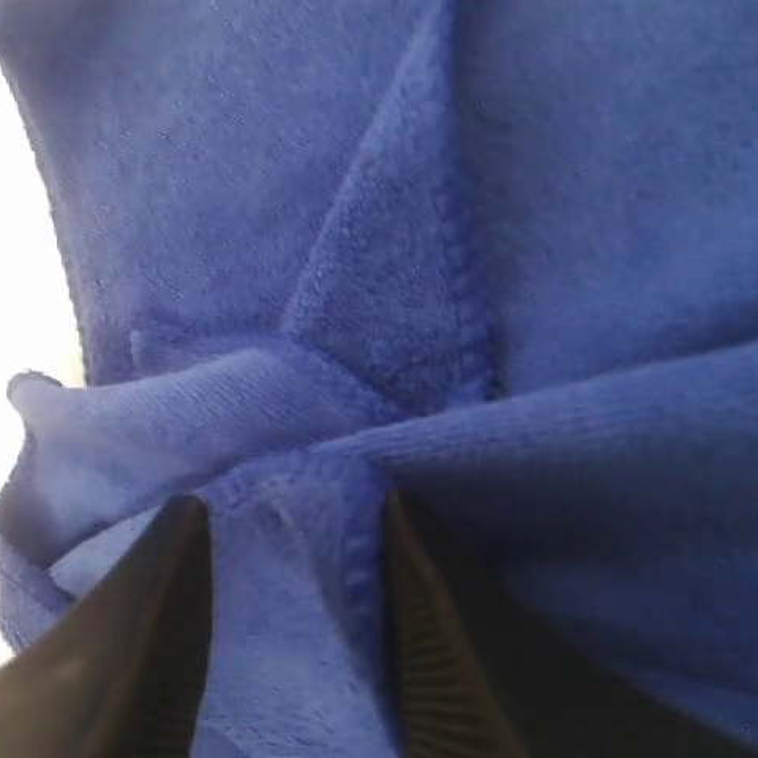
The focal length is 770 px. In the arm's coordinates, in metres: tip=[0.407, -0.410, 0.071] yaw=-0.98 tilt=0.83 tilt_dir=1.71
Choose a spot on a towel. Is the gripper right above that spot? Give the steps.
Towel: pixel (537, 237)
Going straight down, the gripper lands at: (295, 550)
Error right in the image ≈ 0.026 m
Error up in the image ≈ 0.048 m
Image right, in the arm's axes = (cos(yaw), sin(yaw)) = (cos(-0.98), sin(-0.98)) = (0.557, -0.830)
Image up, in the arm's axes = (-sin(yaw), cos(yaw)) = (0.830, 0.557)
Move = error right × image right + error up × image up = 0.026 × (0.557, -0.830) + 0.048 × (0.830, 0.557) = (0.054, 0.005) m
New position = tip + move = (0.407, -0.410) + (0.054, 0.005) = (0.461, -0.405) m
Length of the move = √(0.054² + 0.005²) = 0.054 m
Lined up (within 0.02 m)? 0.054 ≥ 0.02, so no
